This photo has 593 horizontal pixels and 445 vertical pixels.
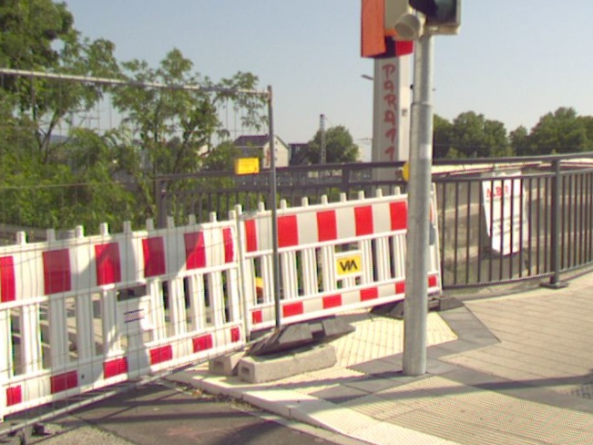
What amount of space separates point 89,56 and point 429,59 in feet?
51.7

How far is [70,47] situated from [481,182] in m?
14.2

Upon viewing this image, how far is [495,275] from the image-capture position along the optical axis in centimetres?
865

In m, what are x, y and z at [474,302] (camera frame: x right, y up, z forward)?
(1.97, -0.85, 10.23)

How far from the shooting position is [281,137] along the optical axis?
6.92m

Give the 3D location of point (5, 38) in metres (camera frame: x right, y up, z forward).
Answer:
(-7.14, 4.39, 22.00)

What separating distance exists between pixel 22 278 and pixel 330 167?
4628 mm

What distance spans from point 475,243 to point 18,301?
17.2 ft

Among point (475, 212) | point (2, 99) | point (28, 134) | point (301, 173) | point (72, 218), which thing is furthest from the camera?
point (2, 99)

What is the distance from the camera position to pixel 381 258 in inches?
375

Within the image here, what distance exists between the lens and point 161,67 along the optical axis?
1837 cm

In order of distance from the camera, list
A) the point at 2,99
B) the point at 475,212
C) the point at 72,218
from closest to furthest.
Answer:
the point at 475,212 → the point at 72,218 → the point at 2,99

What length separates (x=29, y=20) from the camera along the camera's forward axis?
62.2 ft

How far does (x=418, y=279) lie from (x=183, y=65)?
11332 mm

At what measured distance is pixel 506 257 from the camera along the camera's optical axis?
8741 mm

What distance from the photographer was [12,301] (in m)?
10.5

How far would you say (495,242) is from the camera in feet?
28.4

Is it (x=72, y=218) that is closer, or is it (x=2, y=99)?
(x=72, y=218)

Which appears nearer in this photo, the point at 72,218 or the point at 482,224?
the point at 482,224

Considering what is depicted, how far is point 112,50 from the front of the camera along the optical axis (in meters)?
18.6

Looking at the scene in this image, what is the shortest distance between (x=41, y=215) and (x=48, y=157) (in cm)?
615

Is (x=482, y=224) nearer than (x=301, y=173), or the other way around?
(x=301, y=173)

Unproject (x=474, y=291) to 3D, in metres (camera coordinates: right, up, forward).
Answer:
(1.98, -0.73, 10.25)
